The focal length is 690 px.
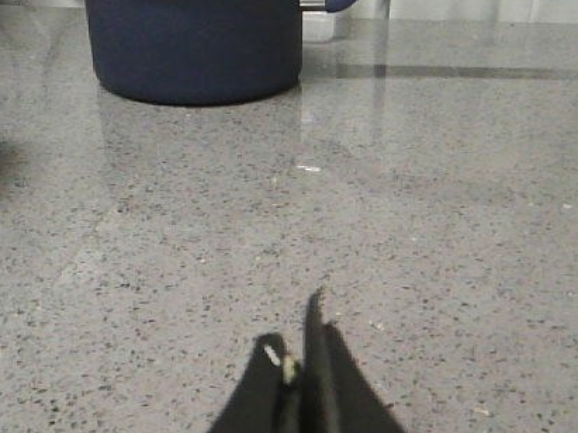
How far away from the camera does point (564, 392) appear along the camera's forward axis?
229 mm

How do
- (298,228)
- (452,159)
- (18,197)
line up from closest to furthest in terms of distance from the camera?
1. (298,228)
2. (18,197)
3. (452,159)

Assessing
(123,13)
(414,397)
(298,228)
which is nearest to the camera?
(414,397)

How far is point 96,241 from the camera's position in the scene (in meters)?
0.31

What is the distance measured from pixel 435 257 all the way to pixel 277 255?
0.07 m

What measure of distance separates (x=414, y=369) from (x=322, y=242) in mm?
89

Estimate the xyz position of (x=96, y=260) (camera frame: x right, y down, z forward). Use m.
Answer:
(-0.082, 0.019, 0.296)

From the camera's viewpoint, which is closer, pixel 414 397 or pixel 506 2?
pixel 414 397

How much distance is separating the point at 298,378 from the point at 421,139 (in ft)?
1.12

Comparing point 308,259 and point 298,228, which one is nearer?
point 308,259

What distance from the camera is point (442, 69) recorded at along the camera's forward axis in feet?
1.82

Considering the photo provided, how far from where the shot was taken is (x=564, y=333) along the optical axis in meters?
0.26

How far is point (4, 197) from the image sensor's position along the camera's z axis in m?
0.35

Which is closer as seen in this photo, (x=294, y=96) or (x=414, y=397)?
(x=414, y=397)

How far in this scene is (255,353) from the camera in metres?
0.10

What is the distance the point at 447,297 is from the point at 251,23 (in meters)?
0.25

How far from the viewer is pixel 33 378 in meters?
0.23

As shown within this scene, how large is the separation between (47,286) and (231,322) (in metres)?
0.08

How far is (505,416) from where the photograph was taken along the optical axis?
219 millimetres

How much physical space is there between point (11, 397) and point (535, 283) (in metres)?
0.20

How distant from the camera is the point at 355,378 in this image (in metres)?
0.10

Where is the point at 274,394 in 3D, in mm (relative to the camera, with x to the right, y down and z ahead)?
(-2, 23, 91)

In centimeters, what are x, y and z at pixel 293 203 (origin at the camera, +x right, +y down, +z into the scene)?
(0.2, -0.7, 34.5)
